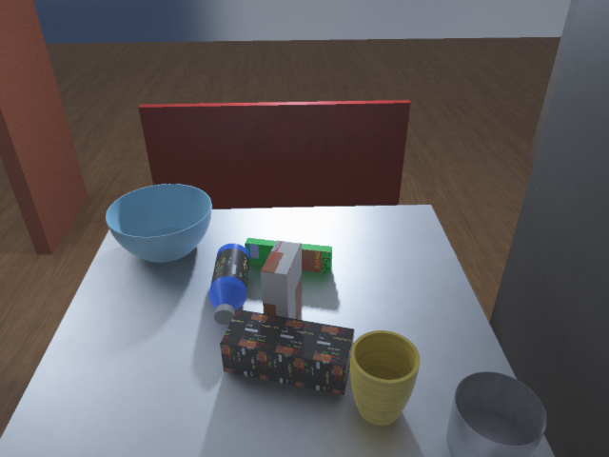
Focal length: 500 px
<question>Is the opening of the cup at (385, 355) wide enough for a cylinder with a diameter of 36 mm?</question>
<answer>Yes</answer>
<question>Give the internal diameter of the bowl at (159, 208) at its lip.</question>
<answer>181 mm</answer>
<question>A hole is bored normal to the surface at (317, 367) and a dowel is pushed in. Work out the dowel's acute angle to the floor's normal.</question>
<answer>90°</answer>
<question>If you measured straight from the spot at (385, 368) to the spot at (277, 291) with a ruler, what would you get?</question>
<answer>175 mm</answer>
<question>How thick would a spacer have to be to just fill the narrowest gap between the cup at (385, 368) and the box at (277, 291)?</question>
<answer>121 mm</answer>
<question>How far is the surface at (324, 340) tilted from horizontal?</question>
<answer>0°</answer>
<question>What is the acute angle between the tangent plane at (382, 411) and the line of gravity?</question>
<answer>10°</answer>
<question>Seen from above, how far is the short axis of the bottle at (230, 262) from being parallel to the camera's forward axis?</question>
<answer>88°</answer>
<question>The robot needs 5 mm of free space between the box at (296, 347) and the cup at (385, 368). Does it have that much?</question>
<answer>Yes</answer>
